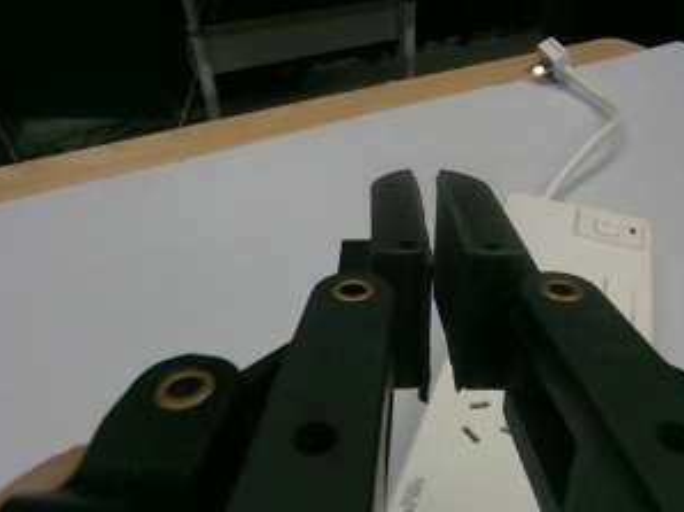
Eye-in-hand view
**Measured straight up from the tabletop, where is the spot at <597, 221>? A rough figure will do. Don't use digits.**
one inch

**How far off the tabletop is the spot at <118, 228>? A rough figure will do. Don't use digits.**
zero inches

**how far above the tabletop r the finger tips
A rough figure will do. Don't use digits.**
five inches

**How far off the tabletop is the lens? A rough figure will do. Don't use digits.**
eight inches

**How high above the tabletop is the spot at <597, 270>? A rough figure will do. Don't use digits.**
one inch

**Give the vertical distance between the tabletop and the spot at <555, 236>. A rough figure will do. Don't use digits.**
one inch

